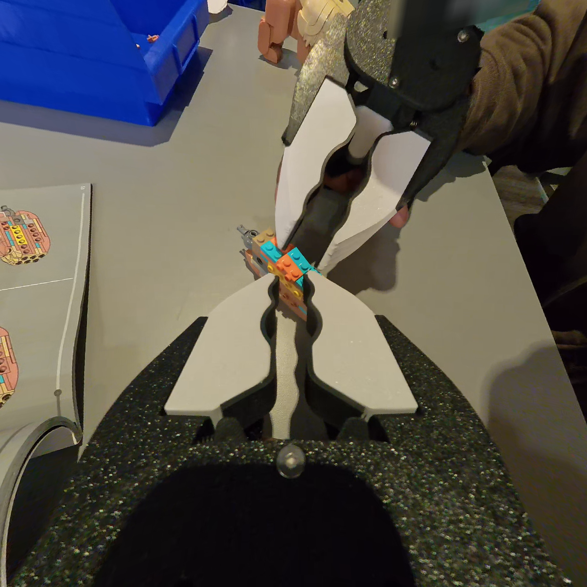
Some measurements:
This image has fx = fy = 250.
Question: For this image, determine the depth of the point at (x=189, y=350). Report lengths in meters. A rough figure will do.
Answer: around 0.08 meters

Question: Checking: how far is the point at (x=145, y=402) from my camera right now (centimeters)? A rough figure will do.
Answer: around 7 centimeters

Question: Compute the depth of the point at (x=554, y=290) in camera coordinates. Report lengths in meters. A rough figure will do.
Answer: around 0.23 meters

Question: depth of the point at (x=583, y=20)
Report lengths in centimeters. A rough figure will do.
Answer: around 24 centimeters

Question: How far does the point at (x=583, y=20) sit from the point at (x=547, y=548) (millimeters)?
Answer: around 436 millimeters

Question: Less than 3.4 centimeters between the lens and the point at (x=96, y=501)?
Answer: no

